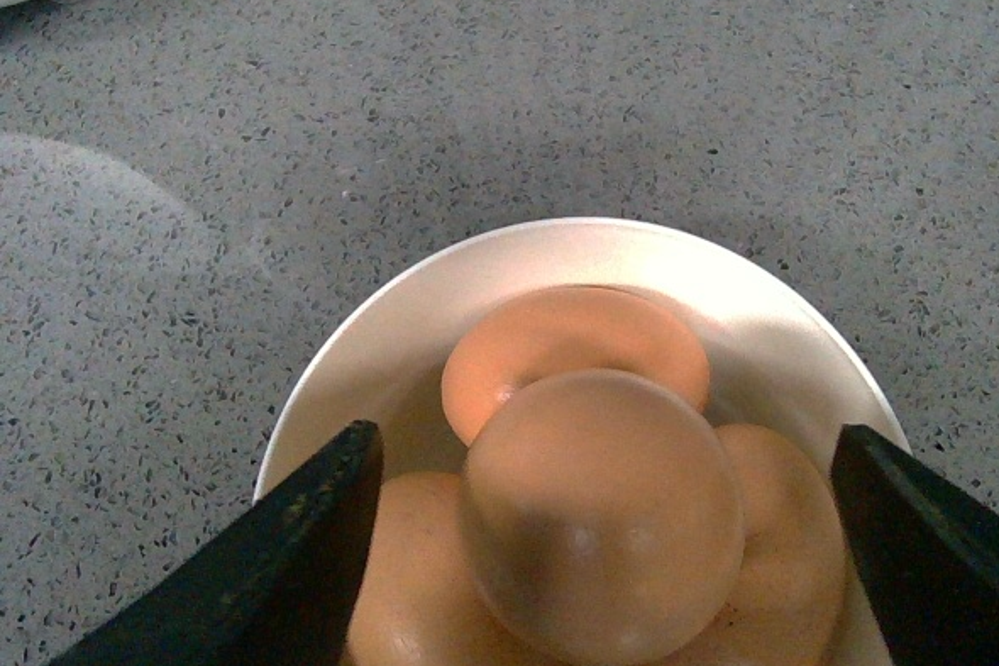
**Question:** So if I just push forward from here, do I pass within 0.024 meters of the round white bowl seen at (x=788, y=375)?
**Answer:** No.

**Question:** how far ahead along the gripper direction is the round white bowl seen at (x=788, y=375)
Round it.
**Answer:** About 3 centimeters, forward only.

